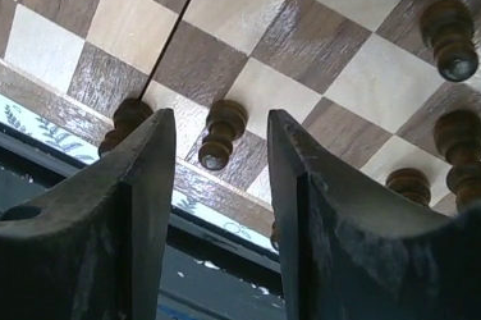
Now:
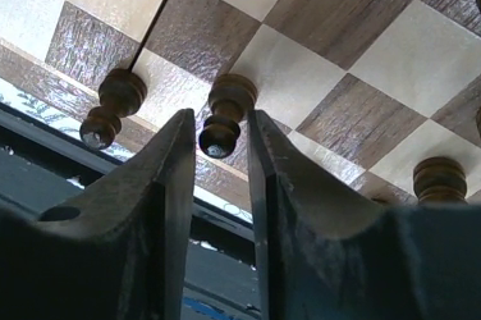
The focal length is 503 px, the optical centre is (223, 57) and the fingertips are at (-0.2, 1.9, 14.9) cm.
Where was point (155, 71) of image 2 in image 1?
[161, 99]
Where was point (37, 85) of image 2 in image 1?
[59, 114]
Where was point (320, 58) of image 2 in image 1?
[299, 84]
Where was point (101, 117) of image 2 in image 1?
[116, 138]
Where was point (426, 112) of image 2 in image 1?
[391, 128]
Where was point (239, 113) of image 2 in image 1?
[232, 132]
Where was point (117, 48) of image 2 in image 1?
[129, 80]
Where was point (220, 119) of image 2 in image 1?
[216, 137]
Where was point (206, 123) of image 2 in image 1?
[204, 141]
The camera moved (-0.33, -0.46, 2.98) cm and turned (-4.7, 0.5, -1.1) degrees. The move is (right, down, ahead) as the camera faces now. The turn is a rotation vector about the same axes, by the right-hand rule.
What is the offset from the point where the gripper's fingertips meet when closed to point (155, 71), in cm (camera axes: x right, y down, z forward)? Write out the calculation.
Match in image 1: (161, 99)
Lens distortion: small, but the shift is too small to rely on once the turn is undone
Estimated depth: about 16.9 cm
Right of the camera = (x - centre x) * depth / focal length = (155 - 223) * 16.9 / 503 = -2.3 cm
Down from the camera = (y - centre y) * depth / focal length = (71 - 57) * 16.9 / 503 = 0.5 cm
Offset = (right, down, depth) - fingertips = (-2.3, 0.5, 16.9) - (-0.2, 1.9, 14.9) = (-2.1, -1.4, 2.0) cm
Would closing now pinch that exact spot? no
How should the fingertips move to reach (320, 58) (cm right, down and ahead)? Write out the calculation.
Match in image 1: (299, 84)
Lens distortion: small
Corrected for the turn = (299, 84) rotated by (4.7, -0.5, 1.1) degrees = (294, 44)
Parallax in x = 294 - 320 = -26 px
Pixels from centre = 294 - 223 = 71 px
Depth = (focal length * move right - pixels from centre * move ahead) / parallax = (503 * (-0.33) - 71 * 2.98) / (-26) = (-165.99 - 211.58) / (-26) = -377.57 / (-26) = 14.5 cm
Right of the camera = (x - centre x) * depth / focal length = (320 - 223) * 14.5 / 503 = 2.8 cm
Down from the camera = (y - centre y) * depth / focal length = (58 - 57) * 14.5 / 503 = 0.0 cm
Offset = (right, down, depth) - fingertips = (2.8, 0.0, 14.5) - (-0.2, 1.9, 14.9) = (3.0, -1.9, -0.4) cm
Would closing now pinch that exact spot? maybe
